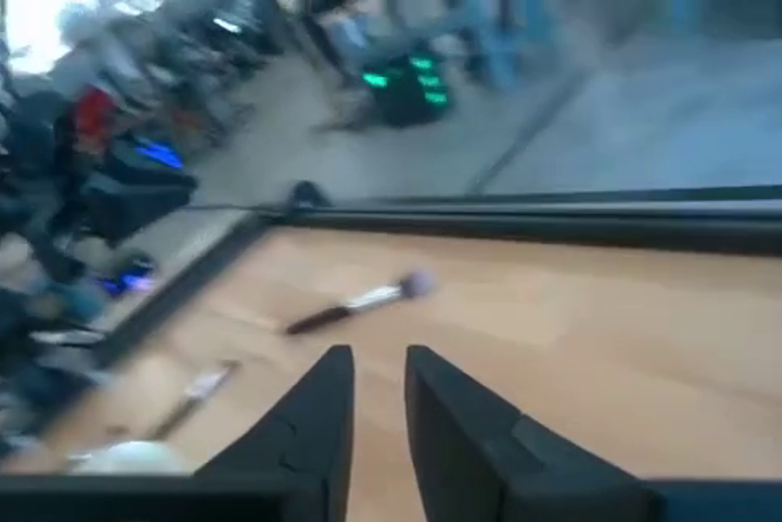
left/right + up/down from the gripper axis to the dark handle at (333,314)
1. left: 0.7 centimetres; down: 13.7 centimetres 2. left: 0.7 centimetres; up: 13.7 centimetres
1
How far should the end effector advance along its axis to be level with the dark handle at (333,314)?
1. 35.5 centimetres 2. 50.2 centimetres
1
